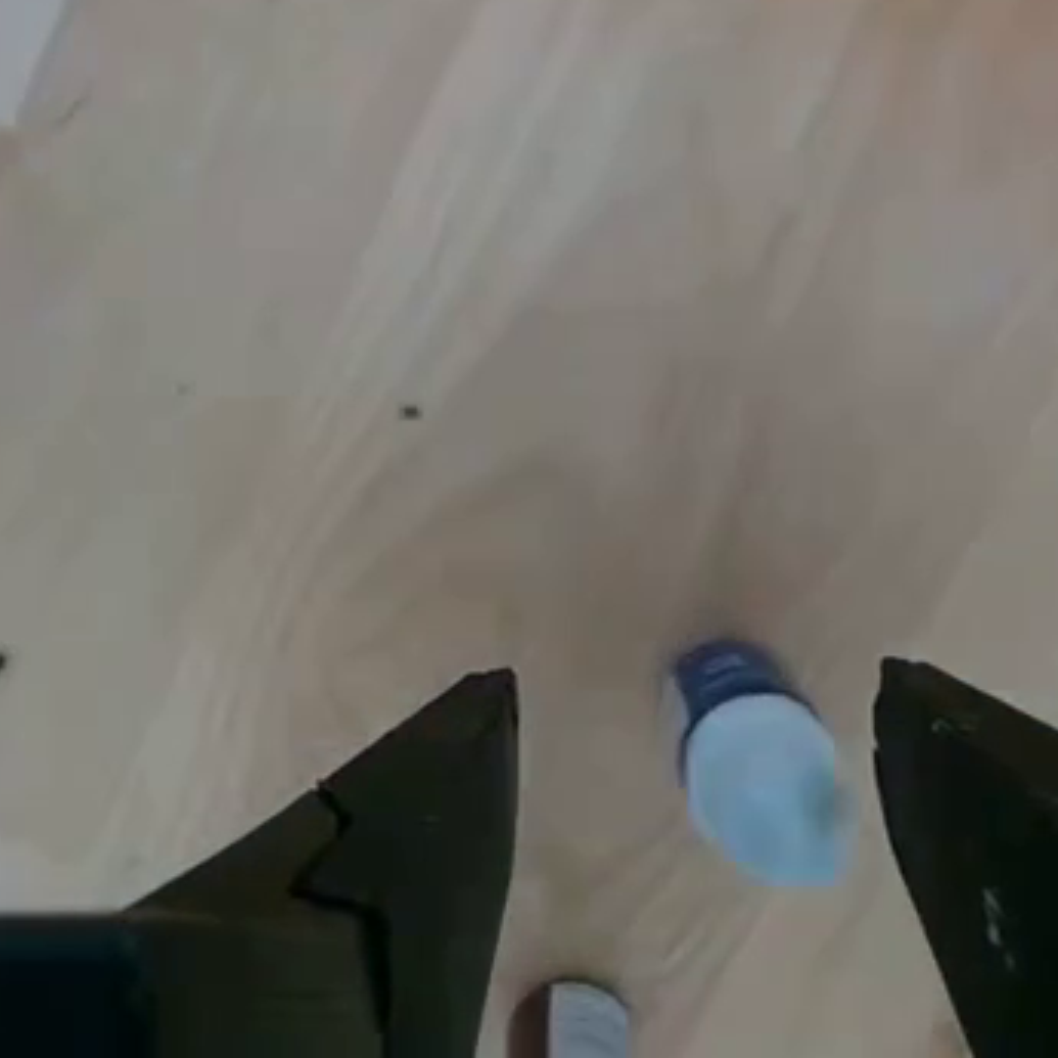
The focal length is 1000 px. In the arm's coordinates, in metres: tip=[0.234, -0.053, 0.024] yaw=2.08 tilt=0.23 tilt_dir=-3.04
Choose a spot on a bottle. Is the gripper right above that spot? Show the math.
Bottle: pixel (759, 759)
Spot straight below the gripper: (647, 618)
Offset right in the image ≈ 0.010 m
Offset up in the image ≈ -0.013 m
Image right, in the arm's axes = (cos(yaw), sin(yaw)) = (cos(2.08), sin(2.08)) = (-0.487, 0.873)
Image up, in the arm's axes = (-sin(yaw), cos(yaw)) = (-0.873, -0.487)
Move = offset right × image right + offset up × image up = 0.010 × (-0.487, 0.873) + (-0.013) × (-0.873, -0.487) = (0.006, 0.015) m
New position = tip + move = (0.234, -0.053) + (0.006, 0.015) = (0.240, -0.038) m
Distance to move = √(0.006² + 0.015²) = 0.016 m
Lined up (within 0.02 m)? 0.016 < 0.02, so yes
